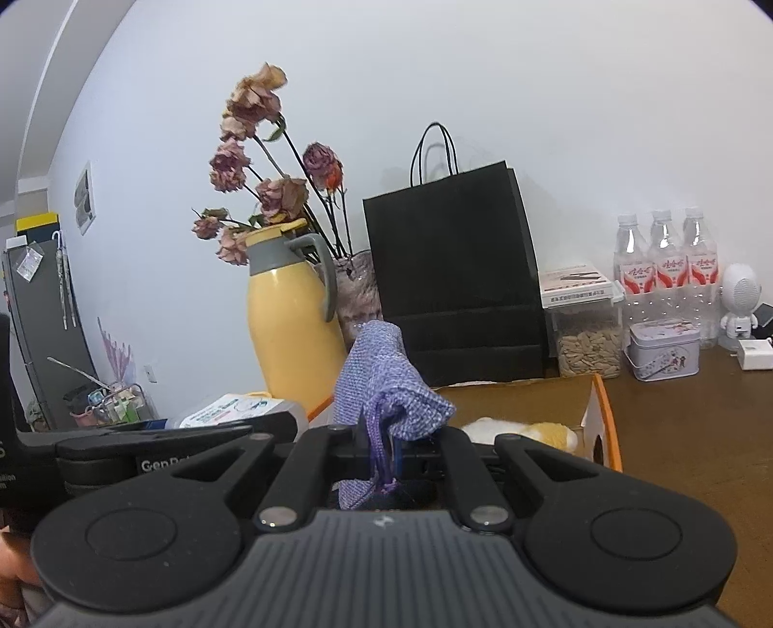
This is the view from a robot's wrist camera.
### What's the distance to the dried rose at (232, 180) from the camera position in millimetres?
Around 584 millimetres.

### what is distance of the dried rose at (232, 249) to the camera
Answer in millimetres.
Roughly 559 millimetres from the viewpoint.

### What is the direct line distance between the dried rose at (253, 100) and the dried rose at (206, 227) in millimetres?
Looks like 350 millimetres.

